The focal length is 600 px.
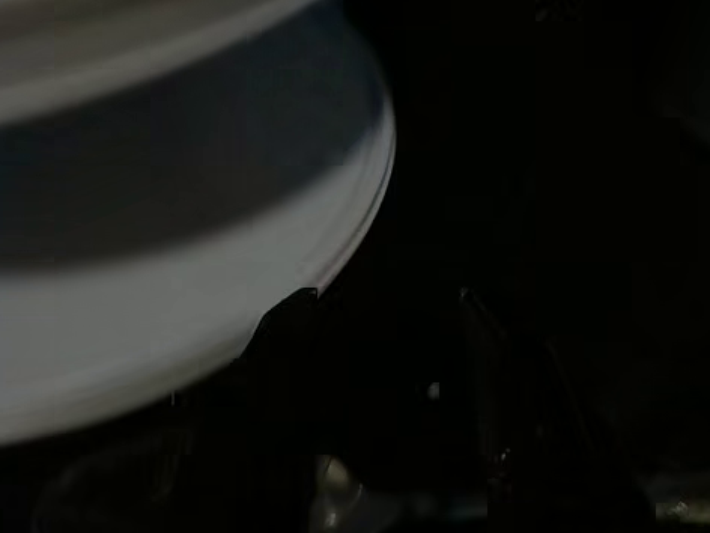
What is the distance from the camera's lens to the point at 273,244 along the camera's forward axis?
17.9 centimetres

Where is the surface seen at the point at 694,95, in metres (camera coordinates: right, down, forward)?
(0.136, -0.069, 0.238)

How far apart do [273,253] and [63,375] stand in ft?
0.211

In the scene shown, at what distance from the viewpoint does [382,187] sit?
194mm

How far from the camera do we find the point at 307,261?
0.574 feet

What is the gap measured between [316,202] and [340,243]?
0.058ft

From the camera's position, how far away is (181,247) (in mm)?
176

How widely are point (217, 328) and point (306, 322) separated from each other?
0.071 metres

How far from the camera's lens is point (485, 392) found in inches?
3.45

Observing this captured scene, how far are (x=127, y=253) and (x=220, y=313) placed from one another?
0.115 feet

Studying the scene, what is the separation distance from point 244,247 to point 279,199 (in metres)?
0.021

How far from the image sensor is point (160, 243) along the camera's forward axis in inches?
6.94

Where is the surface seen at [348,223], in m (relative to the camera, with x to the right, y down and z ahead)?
(-0.002, -0.013, 0.183)

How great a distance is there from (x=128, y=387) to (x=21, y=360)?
3.4 centimetres

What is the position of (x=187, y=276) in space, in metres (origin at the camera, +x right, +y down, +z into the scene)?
(-0.048, 0.003, 0.171)

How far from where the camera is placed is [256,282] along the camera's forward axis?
171 millimetres

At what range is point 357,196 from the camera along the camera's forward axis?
0.618 ft

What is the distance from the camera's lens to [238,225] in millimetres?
182
